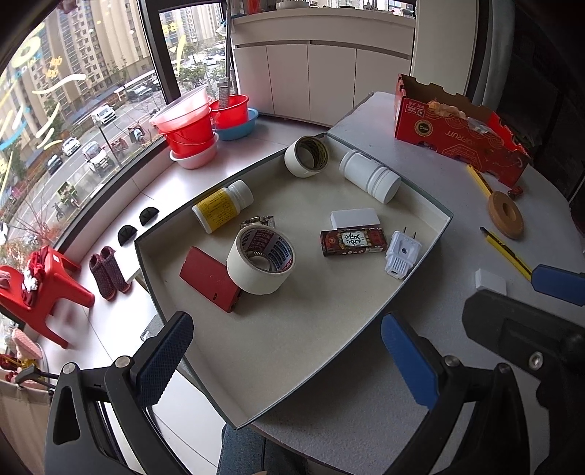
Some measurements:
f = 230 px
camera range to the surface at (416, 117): 29 centimeters
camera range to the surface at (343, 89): 101 centimeters
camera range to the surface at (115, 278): 78 centimeters
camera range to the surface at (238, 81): 129 centimeters
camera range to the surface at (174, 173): 124 centimeters
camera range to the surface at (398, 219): 24 centimeters
